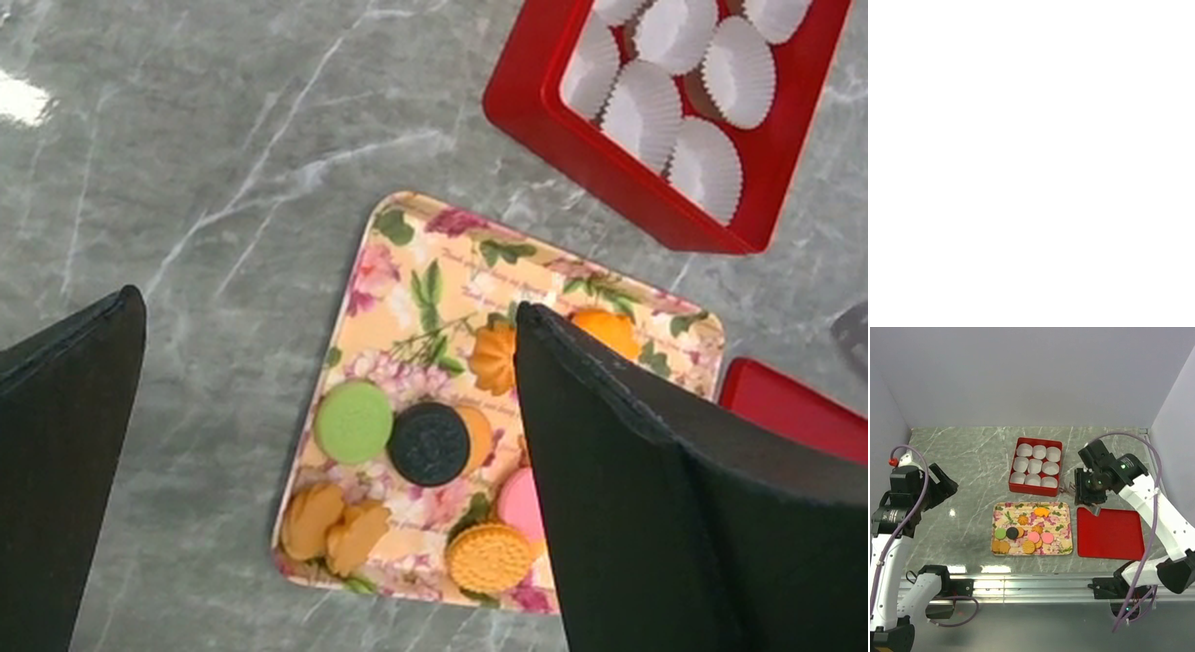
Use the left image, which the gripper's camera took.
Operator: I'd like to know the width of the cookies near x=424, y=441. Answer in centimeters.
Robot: 4.5
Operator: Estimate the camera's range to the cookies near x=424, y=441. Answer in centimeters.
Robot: 41.4
